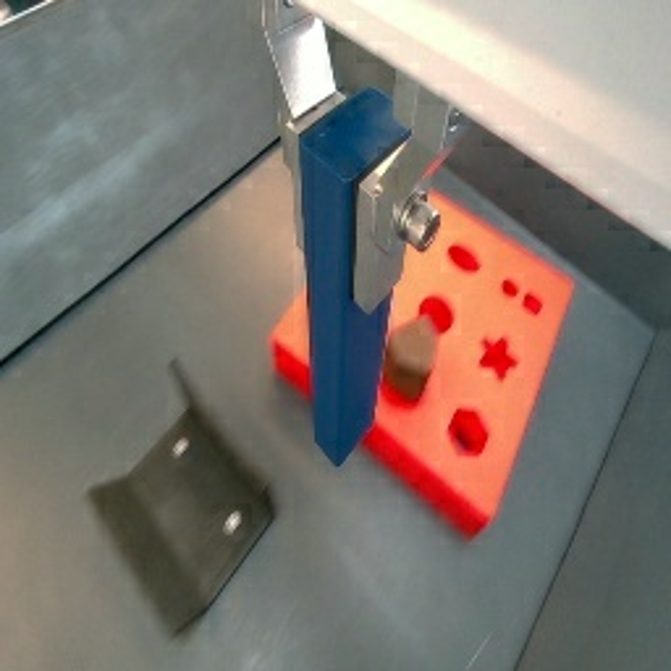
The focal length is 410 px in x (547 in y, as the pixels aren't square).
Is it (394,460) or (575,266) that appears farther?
(575,266)

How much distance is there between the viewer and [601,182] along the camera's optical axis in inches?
2.49

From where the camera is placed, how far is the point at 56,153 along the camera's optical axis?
0.442m

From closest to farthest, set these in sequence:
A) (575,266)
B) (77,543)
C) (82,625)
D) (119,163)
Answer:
1. (82,625)
2. (77,543)
3. (119,163)
4. (575,266)

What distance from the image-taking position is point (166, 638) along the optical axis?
33.3 cm

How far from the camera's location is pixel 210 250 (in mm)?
499

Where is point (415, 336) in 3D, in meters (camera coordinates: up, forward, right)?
(-0.001, 0.341, 0.073)

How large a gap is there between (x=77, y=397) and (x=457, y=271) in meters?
0.408

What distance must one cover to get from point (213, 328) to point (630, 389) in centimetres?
46.1

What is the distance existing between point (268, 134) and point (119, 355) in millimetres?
300

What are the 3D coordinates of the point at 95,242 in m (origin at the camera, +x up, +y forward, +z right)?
(0.080, 0.463, -0.265)

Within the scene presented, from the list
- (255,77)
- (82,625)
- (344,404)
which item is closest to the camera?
(344,404)

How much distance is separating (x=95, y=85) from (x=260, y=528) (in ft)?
1.342

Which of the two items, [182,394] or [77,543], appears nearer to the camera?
[77,543]

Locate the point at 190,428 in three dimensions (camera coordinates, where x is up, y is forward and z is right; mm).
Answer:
(-68, 398, -134)

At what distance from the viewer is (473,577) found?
360mm

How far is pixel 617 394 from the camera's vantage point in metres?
0.440

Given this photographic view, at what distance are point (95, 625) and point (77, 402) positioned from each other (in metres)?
0.163

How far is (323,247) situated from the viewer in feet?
0.446

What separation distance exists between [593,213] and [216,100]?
0.474 meters

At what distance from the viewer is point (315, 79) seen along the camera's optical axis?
0.123 metres

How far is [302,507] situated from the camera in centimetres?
38.0

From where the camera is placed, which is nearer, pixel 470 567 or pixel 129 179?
pixel 470 567
